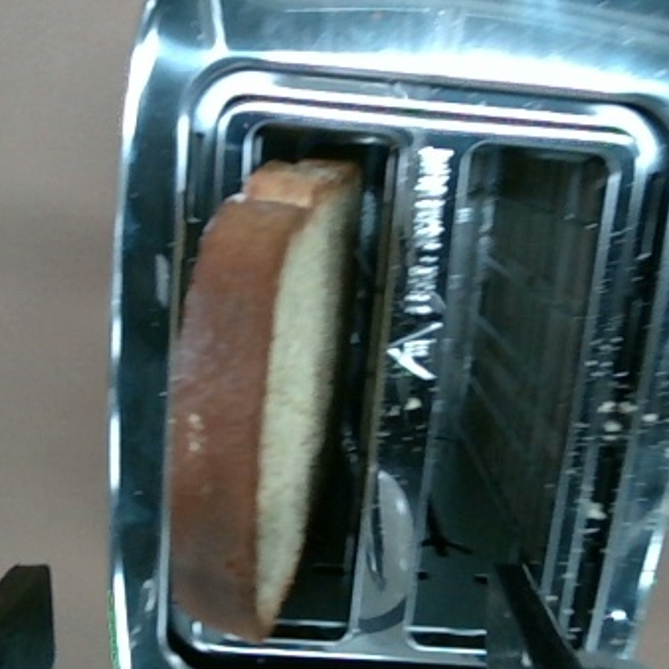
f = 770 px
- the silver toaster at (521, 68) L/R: Right
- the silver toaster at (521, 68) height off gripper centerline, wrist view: Up 4.4 inches
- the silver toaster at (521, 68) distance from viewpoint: 6.9 inches
